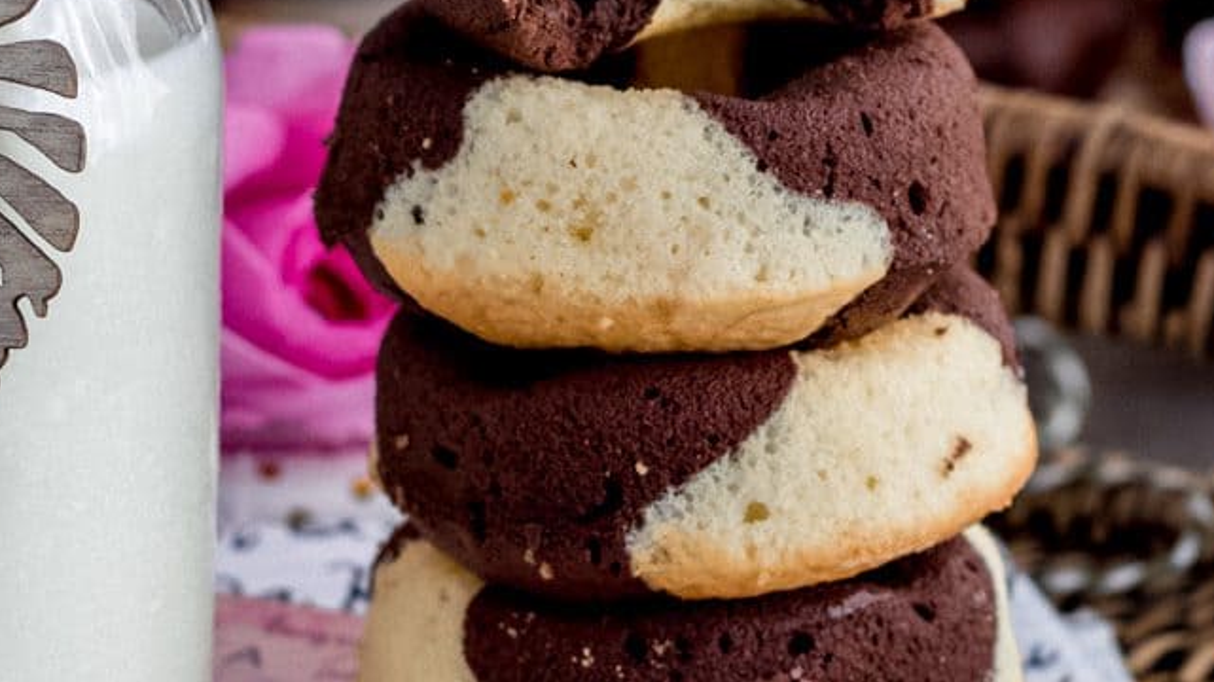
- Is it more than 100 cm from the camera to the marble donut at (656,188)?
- nope
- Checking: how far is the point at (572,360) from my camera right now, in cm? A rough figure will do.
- The depth is 59 cm.
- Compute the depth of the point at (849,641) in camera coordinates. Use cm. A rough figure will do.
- I'd estimate 60 cm.
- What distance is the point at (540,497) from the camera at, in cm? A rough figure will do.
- Around 59 cm.
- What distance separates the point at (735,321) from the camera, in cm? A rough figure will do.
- 58 cm or so.
